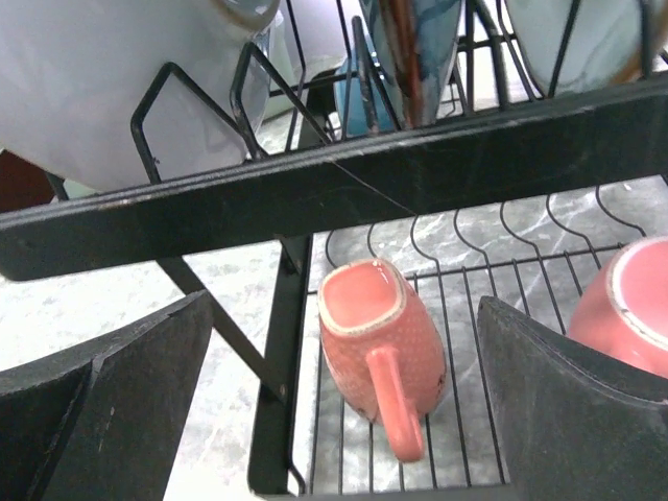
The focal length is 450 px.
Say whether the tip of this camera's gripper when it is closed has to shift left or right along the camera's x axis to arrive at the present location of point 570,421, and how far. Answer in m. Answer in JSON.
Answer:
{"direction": "right", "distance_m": 0.040}

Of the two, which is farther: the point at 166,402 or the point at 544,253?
the point at 544,253

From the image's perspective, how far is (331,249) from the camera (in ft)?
1.336

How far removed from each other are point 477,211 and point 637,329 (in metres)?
0.236

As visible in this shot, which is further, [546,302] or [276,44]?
[276,44]

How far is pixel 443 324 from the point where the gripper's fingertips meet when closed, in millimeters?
196

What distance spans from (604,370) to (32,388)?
99 mm

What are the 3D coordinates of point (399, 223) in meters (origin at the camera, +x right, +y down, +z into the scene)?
(0.059, -0.024, 0.403)

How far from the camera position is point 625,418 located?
0.063 m

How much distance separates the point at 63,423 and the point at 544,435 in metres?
0.091

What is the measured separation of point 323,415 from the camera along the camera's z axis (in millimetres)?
310

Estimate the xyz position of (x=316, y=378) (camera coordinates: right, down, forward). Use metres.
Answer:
(-0.012, 0.093, 0.330)

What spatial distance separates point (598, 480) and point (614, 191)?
0.351 metres

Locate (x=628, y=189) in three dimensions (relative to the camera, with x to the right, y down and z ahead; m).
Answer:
(0.240, -0.050, 0.353)

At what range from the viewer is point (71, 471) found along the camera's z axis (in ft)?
0.267

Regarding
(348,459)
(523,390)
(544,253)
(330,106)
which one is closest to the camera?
(523,390)

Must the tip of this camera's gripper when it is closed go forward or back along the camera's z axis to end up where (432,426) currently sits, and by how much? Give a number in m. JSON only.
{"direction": "forward", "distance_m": 0.134}

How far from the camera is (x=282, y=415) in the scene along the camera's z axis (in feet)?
0.887

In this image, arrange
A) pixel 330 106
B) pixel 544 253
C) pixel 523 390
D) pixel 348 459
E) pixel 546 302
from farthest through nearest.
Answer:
pixel 330 106, pixel 544 253, pixel 546 302, pixel 348 459, pixel 523 390

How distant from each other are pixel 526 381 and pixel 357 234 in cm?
31.0

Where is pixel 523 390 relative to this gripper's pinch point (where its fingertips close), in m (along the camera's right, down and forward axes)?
(0.042, 0.015, -0.045)

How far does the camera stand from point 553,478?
0.288 feet

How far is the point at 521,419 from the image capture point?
4.17 inches

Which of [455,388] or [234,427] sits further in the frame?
[234,427]

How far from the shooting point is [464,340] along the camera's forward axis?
31.3 cm

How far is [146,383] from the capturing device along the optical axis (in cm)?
10.8

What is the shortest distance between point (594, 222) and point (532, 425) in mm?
298
